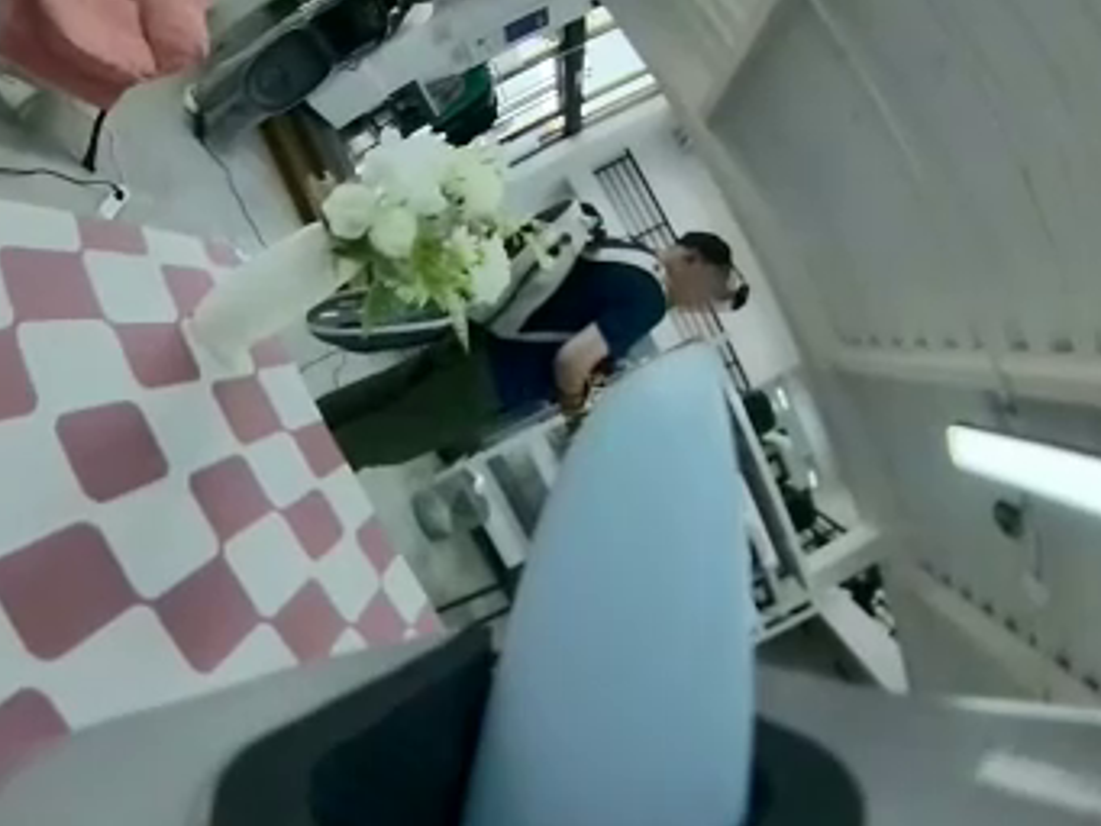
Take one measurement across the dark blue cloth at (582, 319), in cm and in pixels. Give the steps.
Physical size ≈ 53.0 cm
Edges: (494, 378), (650, 275)
Size in the image = sqrt((650 - 494)^2 + (378 - 275)^2) = 187 px
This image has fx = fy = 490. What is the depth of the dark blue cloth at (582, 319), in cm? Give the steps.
Distance = focal length * physical size / size in the image = 490 * 53.0 / 187 = 138.9 cm
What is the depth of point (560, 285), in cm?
132.3
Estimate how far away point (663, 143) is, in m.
6.86
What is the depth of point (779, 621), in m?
3.08
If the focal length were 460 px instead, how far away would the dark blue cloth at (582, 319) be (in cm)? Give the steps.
Distance = focal length * physical size / size in the image = 460 * 53.0 / 187 = 130.4 cm
